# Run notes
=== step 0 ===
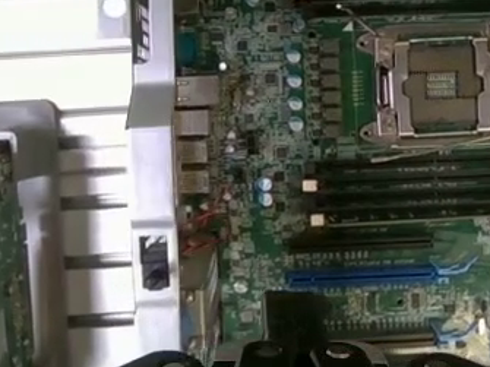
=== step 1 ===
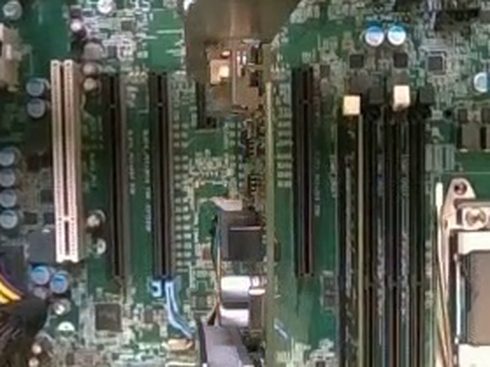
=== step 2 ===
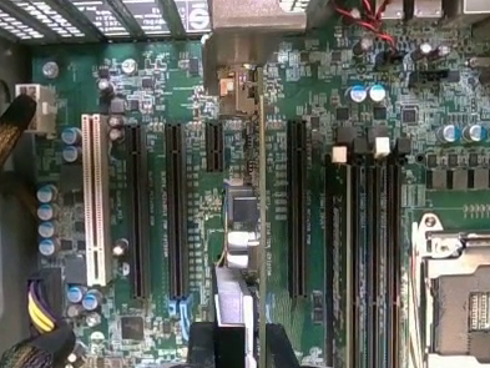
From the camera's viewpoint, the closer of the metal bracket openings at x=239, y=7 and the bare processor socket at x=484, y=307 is the metal bracket openings.
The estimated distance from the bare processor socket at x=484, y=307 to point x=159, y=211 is 17.3 centimeters.
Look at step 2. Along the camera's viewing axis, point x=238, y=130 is 24.8 centimeters out.
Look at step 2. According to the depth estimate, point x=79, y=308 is 24.8 centimeters from the camera.
